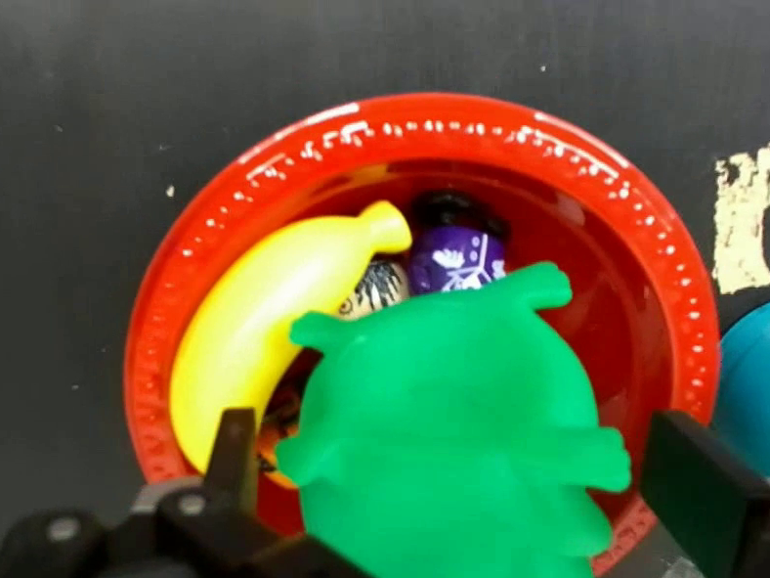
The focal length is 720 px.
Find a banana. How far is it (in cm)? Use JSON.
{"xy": [296, 272], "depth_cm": 19.8}
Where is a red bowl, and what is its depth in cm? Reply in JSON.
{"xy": [401, 145], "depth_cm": 19.3}
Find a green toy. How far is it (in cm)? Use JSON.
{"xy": [449, 453], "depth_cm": 15.6}
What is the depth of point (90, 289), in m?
0.26
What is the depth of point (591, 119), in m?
0.24
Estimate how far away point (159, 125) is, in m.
0.23
